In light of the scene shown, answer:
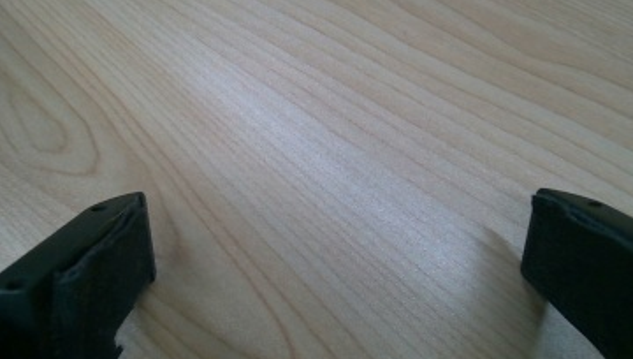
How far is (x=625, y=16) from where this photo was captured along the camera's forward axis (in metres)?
0.141

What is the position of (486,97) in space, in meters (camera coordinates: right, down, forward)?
(0.053, -0.026, 0.122)

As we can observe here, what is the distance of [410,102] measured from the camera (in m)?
0.120

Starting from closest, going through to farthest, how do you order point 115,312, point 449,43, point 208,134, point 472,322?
point 115,312 → point 472,322 → point 208,134 → point 449,43

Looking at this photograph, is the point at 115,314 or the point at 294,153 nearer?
the point at 115,314

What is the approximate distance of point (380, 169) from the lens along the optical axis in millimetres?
109

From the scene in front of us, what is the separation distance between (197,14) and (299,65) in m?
0.044

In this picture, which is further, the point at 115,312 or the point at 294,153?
the point at 294,153

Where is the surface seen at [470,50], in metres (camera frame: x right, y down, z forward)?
(0.052, -0.044, 0.131)

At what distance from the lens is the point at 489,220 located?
0.337ft

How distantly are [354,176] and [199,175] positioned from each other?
43 millimetres

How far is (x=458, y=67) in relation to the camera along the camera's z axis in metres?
0.127

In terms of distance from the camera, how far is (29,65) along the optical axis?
12.2 cm

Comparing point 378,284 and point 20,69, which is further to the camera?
point 20,69

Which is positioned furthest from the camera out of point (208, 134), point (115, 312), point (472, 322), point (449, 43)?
point (449, 43)

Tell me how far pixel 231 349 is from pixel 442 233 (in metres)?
0.059

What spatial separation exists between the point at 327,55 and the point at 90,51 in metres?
0.080

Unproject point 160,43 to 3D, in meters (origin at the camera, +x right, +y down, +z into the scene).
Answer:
(-0.053, -0.047, 0.128)

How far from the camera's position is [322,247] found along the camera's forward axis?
98mm

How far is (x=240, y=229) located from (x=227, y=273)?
12mm

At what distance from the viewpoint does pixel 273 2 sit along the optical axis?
13.9cm

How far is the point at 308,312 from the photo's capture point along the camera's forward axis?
90mm

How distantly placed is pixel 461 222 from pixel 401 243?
17 mm
